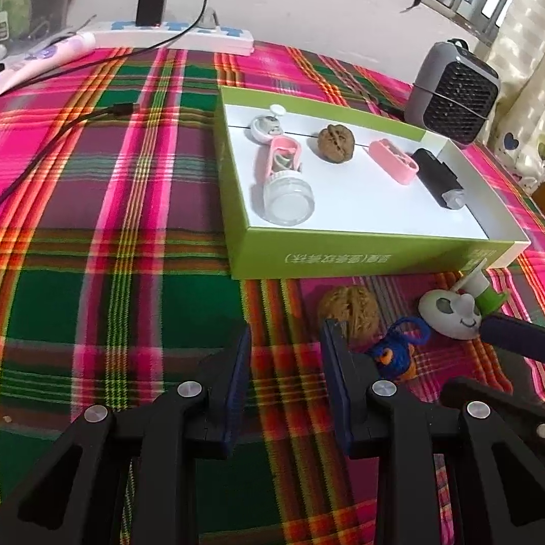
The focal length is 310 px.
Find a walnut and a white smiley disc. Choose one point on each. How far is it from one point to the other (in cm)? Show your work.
Walnut: pixel (348, 310), depth ≈ 13.8 cm
White smiley disc: pixel (448, 312), depth ≈ 15.0 cm
Gap in the image plane ≈ 6.0 cm
Depth gap = 15.0 − 13.8 = 1.2 cm
Distance = √(gap in the image plane² + depth gap²) = √(6.0² + 1.2²) = 6.1 cm
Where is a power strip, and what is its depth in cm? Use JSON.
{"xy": [217, 42], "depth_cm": 34.9}
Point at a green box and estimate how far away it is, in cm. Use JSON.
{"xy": [366, 257], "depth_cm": 15.4}
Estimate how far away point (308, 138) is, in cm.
25.3
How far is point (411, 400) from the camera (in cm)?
7.1
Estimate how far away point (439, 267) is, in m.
0.19
